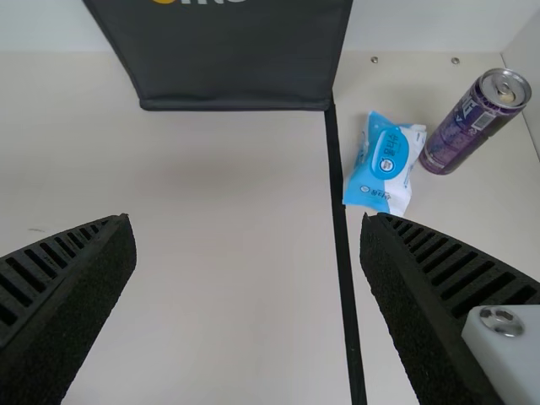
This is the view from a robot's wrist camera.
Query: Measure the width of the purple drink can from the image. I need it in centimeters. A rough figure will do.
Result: 5
